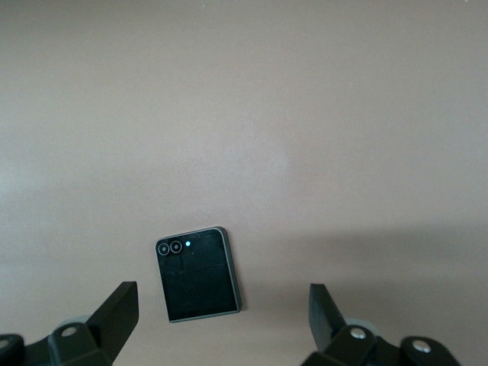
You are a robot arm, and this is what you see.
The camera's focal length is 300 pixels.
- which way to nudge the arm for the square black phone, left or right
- Left, judging by the image.
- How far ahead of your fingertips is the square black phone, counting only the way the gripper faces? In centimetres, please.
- Approximately 12.4 cm.
